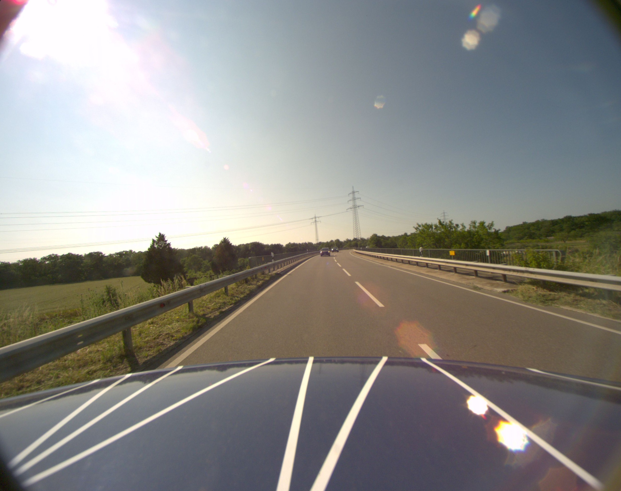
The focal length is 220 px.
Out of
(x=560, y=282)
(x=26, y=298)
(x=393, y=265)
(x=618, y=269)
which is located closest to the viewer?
(x=560, y=282)

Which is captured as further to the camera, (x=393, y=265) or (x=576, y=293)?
(x=393, y=265)

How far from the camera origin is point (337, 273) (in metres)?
13.5

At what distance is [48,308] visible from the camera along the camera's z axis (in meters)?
41.4

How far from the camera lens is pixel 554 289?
6098 millimetres

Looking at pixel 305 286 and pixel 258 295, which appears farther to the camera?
pixel 305 286

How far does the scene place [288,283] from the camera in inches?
393

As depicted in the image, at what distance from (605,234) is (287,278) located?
84.2m

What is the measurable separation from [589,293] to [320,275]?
971cm

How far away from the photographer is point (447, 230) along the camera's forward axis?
25.4 metres

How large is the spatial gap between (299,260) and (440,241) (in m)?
17.5

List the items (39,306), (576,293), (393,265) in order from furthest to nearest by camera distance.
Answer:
(39,306) → (393,265) → (576,293)

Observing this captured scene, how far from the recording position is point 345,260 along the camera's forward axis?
25.1 metres

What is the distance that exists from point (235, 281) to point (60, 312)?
51144mm

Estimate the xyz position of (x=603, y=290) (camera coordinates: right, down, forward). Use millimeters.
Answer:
(6009, 875, 4497)

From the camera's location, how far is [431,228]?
27.7 metres

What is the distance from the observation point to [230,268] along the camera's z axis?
63.1m

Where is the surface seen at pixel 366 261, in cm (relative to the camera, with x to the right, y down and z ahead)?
(583, 142, 2312)

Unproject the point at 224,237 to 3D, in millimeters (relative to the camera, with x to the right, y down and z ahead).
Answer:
(-25539, -2971, 63948)

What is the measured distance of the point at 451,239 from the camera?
25.9 metres

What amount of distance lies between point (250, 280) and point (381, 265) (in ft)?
37.8

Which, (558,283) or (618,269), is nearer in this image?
(558,283)

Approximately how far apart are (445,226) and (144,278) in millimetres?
60270
